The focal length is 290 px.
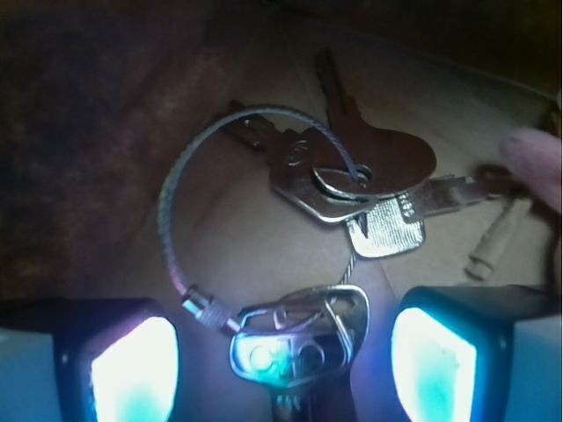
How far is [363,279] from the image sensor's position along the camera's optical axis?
2.91 inches

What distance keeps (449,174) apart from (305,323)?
0.055m

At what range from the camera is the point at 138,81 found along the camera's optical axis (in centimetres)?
7.0

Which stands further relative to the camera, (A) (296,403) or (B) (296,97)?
(B) (296,97)

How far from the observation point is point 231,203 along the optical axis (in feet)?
0.272

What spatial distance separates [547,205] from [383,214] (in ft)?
0.146

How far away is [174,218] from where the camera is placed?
8.4 centimetres

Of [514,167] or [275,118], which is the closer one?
[514,167]

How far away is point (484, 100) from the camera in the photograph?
79 mm

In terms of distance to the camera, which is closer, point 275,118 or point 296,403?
point 296,403

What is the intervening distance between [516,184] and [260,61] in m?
0.082

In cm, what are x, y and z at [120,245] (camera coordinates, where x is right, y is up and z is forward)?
(-4.1, -0.8, 7.9)

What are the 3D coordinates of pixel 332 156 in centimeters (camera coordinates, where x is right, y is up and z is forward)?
(1.8, 1.7, 8.1)

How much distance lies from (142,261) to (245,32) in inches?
3.01

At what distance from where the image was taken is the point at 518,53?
0.075 metres

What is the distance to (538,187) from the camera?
0.214 ft

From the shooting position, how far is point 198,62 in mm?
81

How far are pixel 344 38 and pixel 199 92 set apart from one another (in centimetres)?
4.9

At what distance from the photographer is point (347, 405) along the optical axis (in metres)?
0.067

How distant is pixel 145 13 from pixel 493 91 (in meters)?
0.095

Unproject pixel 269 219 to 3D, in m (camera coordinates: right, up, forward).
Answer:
(0.001, -0.001, 0.081)
